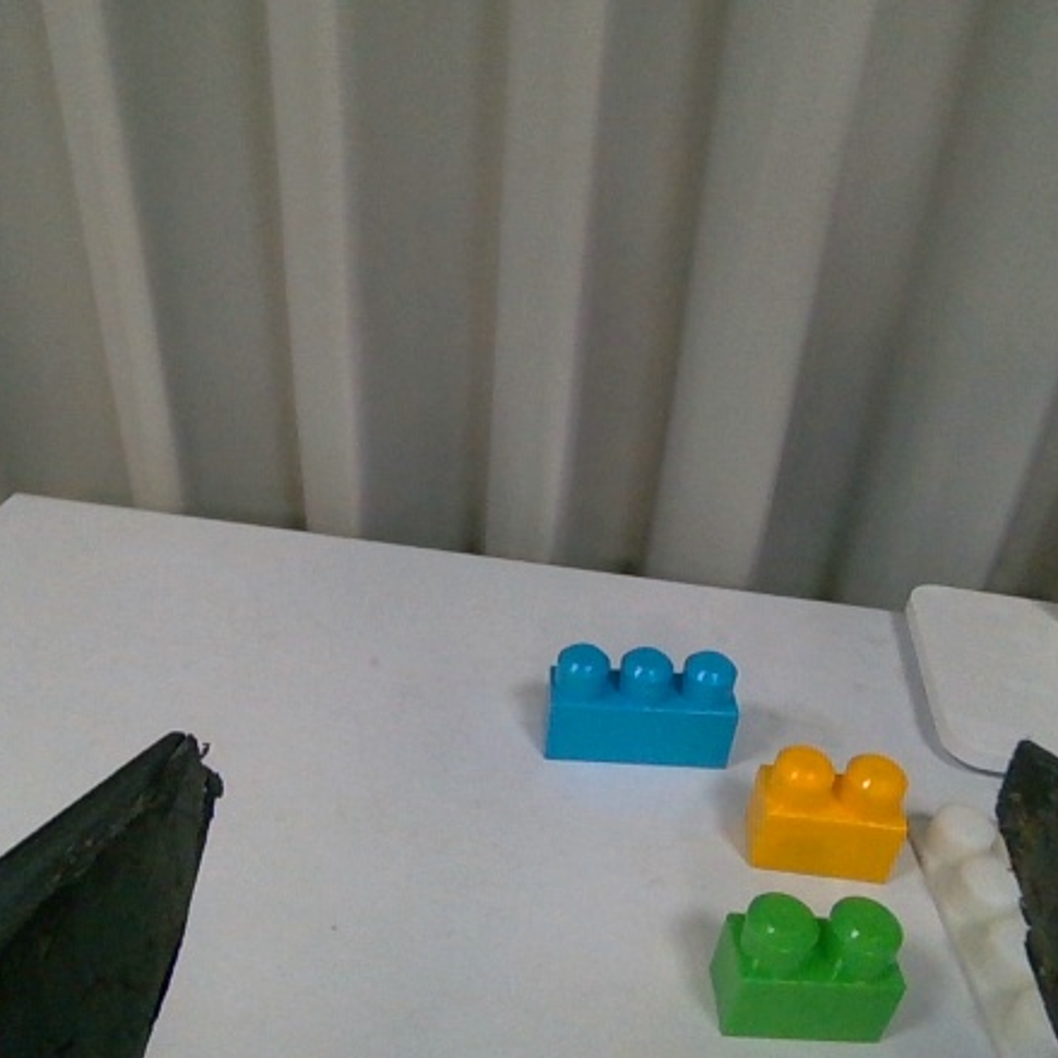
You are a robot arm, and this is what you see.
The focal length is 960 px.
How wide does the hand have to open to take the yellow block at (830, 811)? 3 inches
